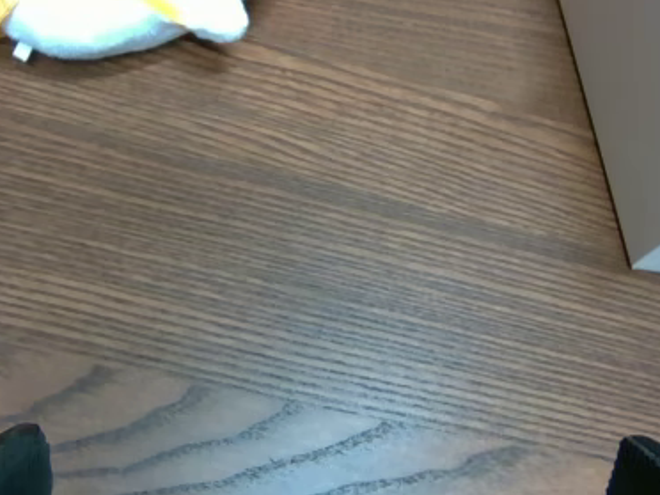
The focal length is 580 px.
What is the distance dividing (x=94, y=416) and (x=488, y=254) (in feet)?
0.506

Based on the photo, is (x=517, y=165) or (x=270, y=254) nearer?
(x=270, y=254)

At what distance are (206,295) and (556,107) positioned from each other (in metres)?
0.199

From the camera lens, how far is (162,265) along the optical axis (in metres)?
0.199

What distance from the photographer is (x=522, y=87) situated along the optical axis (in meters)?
0.289

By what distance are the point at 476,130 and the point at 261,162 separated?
0.104 metres

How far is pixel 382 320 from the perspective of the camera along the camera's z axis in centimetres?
20.7

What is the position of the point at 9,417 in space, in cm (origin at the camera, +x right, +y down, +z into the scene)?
(-9.2, 4.9, 16.5)

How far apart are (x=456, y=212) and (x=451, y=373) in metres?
0.071

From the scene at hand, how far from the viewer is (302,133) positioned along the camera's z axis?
0.797ft

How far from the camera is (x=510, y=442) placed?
0.636ft

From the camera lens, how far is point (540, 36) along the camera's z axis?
0.314 metres

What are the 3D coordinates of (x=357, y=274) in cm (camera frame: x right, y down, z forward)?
(1.0, 1.0, 21.4)

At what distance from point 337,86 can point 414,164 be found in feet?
0.169

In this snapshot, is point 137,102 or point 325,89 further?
point 325,89

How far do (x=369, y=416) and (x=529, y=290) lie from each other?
86mm

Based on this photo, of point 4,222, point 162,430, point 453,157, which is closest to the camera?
point 162,430

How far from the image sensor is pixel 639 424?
20.8cm

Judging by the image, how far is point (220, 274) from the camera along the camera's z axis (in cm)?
20.2

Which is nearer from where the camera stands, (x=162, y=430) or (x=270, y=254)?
(x=162, y=430)

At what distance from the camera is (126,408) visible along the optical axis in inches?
6.82

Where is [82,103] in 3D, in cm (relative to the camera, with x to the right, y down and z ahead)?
(-9.7, -5.6, 22.6)

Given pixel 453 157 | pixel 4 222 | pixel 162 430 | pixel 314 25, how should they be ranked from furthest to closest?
pixel 314 25 → pixel 453 157 → pixel 4 222 → pixel 162 430
